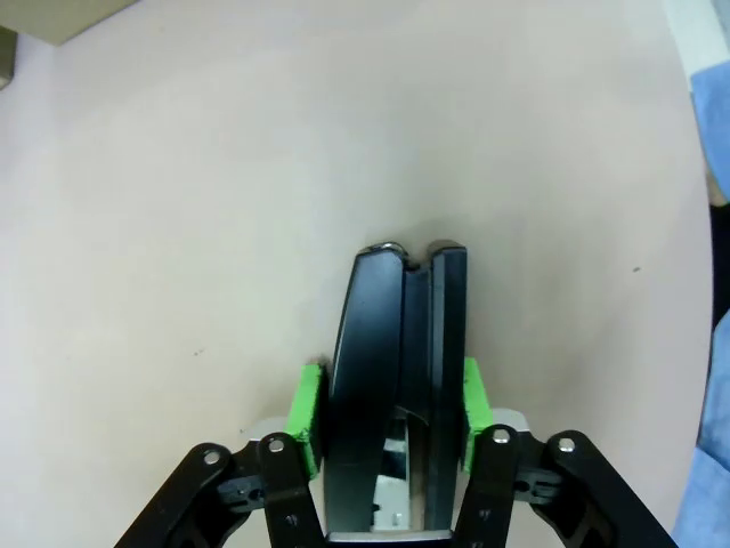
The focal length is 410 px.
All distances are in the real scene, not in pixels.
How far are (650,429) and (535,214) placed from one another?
4.67 inches

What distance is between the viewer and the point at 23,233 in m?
0.15

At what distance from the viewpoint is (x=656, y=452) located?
15.6cm

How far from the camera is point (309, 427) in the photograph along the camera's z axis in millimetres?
113

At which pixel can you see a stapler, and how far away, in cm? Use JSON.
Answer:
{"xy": [395, 343], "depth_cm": 12.4}

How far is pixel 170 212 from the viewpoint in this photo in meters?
0.15

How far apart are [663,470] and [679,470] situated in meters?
0.01

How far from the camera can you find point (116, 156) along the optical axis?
145 mm

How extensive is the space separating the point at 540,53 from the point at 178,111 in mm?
139

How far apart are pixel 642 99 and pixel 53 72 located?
0.26 metres

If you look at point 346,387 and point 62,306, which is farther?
point 62,306

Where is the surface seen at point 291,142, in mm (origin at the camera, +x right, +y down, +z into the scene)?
(-26, -50, 141)

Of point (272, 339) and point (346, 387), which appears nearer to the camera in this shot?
point (346, 387)

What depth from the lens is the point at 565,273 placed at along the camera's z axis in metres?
0.14

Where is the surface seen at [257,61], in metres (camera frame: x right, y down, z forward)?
(-0.040, -0.082, 0.136)

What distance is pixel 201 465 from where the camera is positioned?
9.3cm

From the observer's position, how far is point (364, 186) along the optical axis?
14.3cm
